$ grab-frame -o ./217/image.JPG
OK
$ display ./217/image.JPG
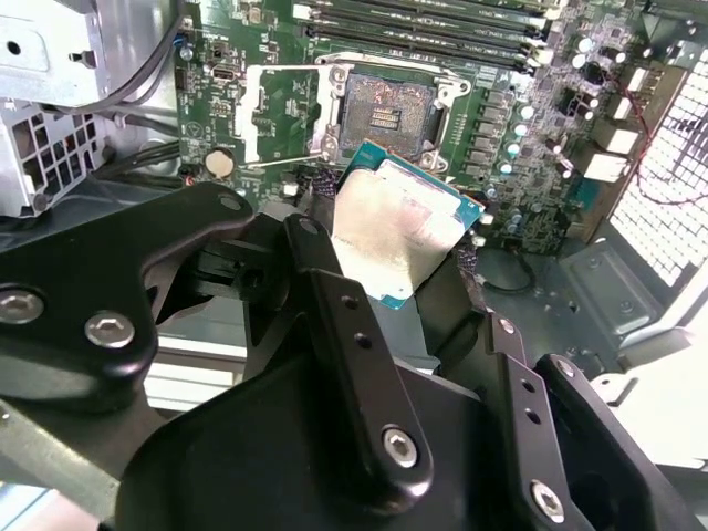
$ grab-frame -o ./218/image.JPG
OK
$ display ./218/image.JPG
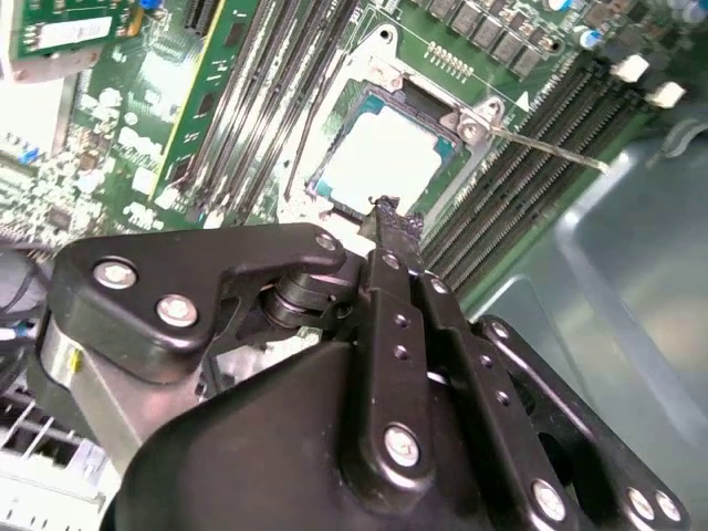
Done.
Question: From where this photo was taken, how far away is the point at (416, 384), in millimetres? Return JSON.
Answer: {"estimate_mm": 76}

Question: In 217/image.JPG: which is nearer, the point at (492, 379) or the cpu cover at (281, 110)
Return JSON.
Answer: {"estimate": "point at (492, 379)"}

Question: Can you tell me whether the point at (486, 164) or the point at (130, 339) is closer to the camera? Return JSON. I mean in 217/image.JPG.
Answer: {"estimate": "point at (130, 339)"}

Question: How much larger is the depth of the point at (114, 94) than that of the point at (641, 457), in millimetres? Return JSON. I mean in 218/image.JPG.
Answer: {"estimate_mm": 58}

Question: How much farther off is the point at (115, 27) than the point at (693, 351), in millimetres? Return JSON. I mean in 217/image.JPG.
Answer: {"estimate_mm": 63}

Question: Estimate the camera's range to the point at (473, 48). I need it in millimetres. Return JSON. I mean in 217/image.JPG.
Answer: {"estimate_mm": 274}

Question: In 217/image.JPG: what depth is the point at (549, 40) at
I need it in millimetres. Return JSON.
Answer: {"estimate_mm": 259}

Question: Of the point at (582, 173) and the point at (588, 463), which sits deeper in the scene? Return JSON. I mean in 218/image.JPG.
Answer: {"estimate": "point at (582, 173)"}

